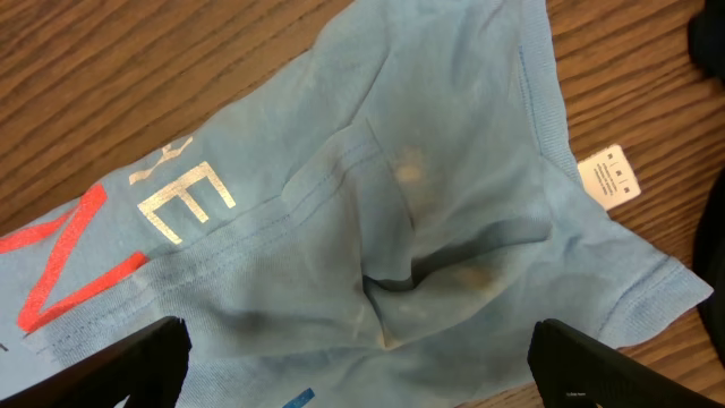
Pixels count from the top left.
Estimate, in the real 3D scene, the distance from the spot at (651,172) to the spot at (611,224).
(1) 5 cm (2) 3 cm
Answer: (2)
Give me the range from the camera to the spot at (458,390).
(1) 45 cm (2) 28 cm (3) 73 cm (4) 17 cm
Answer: (4)
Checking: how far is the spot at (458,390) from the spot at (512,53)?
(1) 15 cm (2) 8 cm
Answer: (1)
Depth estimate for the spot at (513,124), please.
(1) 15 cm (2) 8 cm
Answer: (1)
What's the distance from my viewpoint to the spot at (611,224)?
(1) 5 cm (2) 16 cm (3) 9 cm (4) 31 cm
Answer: (2)
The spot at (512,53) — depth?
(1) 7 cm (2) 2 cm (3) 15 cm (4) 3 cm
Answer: (3)
